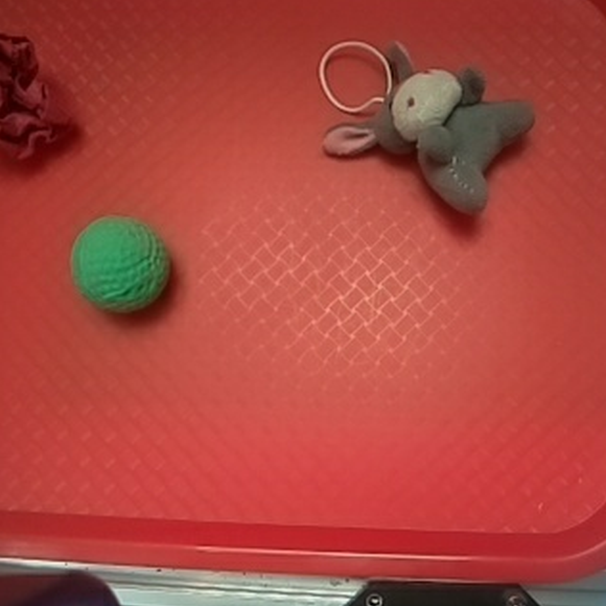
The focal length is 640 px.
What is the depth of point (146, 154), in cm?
29.8
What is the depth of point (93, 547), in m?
0.275
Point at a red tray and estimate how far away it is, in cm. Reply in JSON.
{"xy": [265, 539], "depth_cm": 27.6}
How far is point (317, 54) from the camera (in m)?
0.300
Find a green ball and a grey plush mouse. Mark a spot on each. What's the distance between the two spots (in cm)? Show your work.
Green ball: at (121, 265), depth: about 25.8 cm
Grey plush mouse: at (440, 123), depth: about 25.6 cm
Gap across the image: about 14.2 cm
Depth gap = 25.8 - 25.6 = 0.2 cm
Total distance = sqrt(gap across the image^2 + depth gap^2) = sqrt(14.2^2 + 0.2^2) = 14.2 cm
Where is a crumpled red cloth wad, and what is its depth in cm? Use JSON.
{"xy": [8, 96], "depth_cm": 27.0}
